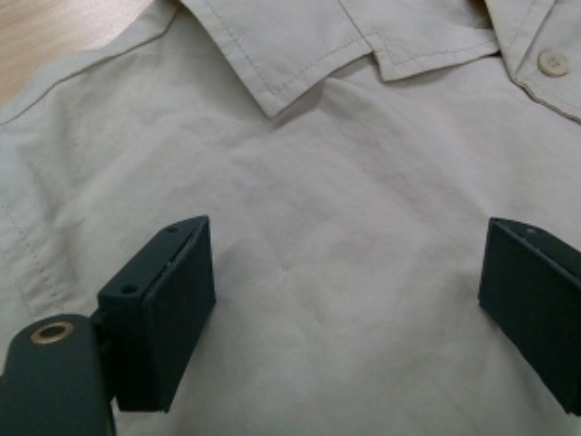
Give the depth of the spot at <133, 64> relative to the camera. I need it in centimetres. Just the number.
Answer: 14.5
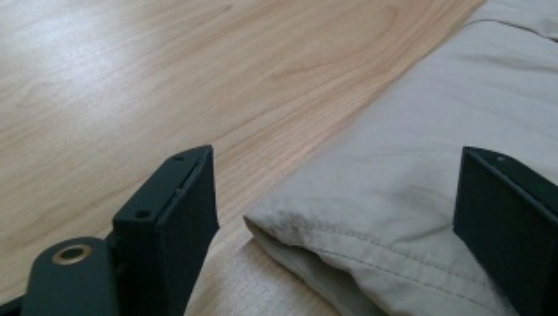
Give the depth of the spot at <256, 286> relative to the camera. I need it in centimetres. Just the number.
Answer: 11.8
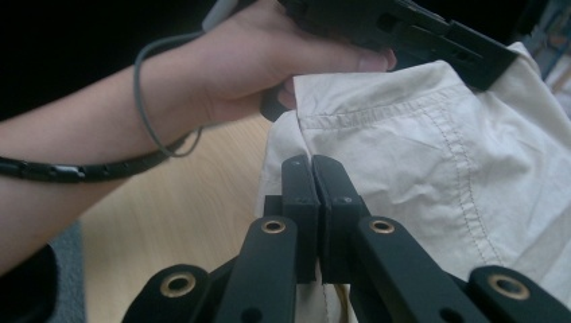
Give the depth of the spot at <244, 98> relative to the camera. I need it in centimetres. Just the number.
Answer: 20.5
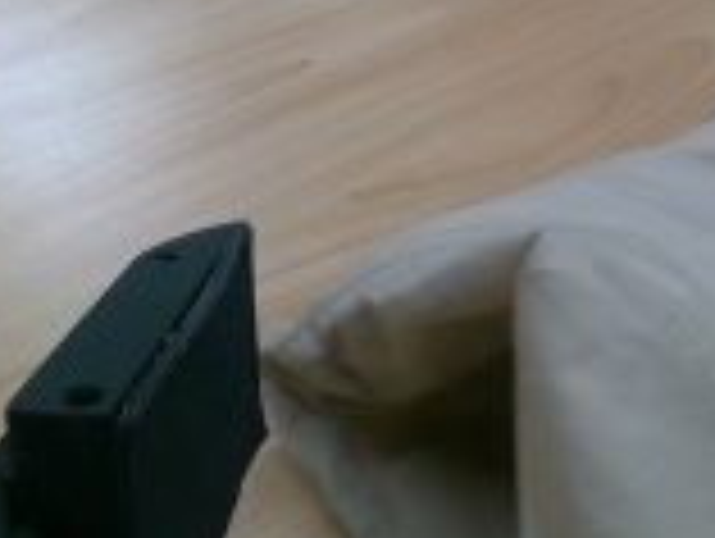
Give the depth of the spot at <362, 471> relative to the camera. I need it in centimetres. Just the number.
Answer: 19.7
